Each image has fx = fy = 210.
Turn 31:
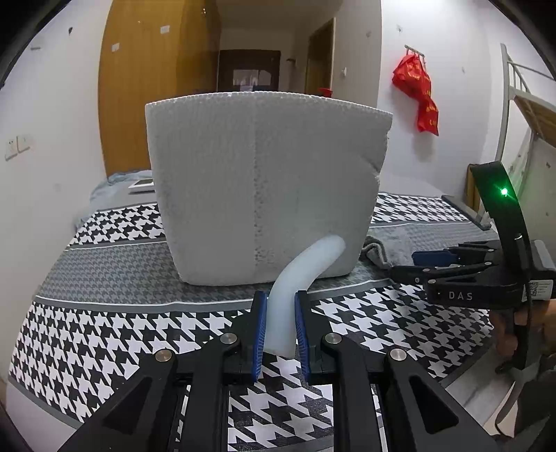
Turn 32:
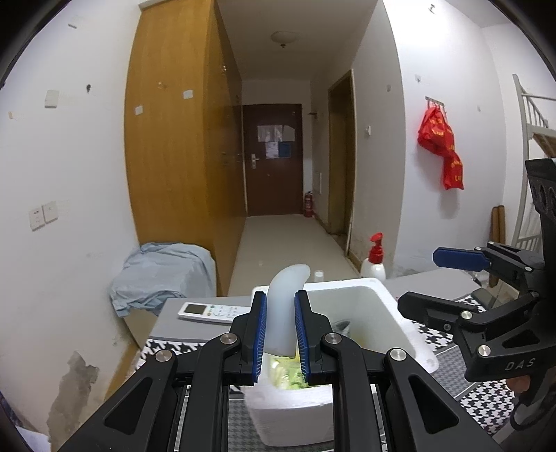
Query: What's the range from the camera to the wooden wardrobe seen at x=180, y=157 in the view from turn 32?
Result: 113.2 cm
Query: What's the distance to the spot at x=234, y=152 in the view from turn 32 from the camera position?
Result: 251.4 cm
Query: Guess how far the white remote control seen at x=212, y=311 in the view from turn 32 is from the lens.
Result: 44.1 cm
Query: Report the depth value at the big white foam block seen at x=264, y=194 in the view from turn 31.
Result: 14.4 cm
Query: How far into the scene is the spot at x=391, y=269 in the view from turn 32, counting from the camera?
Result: 143.9 cm
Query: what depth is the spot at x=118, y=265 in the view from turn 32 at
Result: 104.1 cm
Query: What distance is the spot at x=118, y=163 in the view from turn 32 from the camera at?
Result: 101.2 cm
